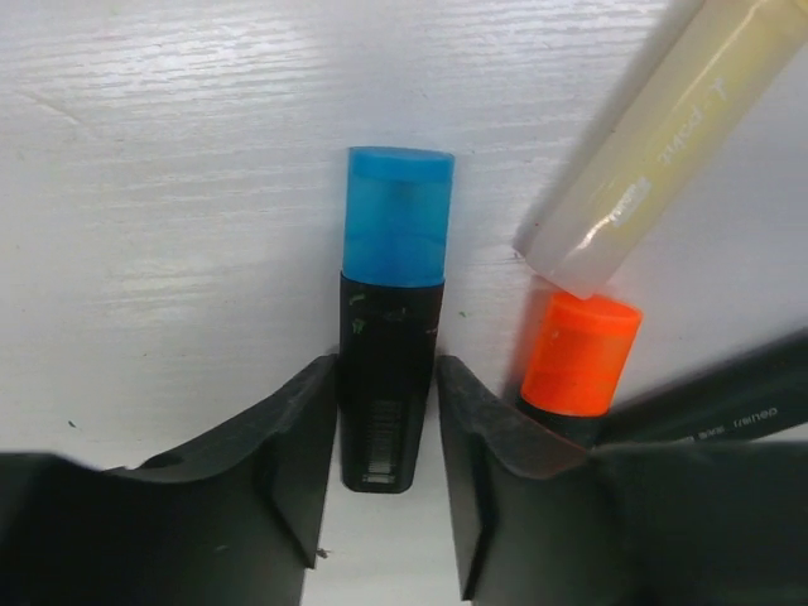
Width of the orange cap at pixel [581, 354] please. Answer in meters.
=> Best guess: 0.025 m.
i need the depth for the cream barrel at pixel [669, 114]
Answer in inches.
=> 4.4 in, roughly.
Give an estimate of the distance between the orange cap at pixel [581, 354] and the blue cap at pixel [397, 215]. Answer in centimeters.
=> About 6.4 cm, straight-line.
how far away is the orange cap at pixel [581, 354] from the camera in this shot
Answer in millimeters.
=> Estimated at 136 mm.
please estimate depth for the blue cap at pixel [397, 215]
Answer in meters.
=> The depth is 0.115 m.
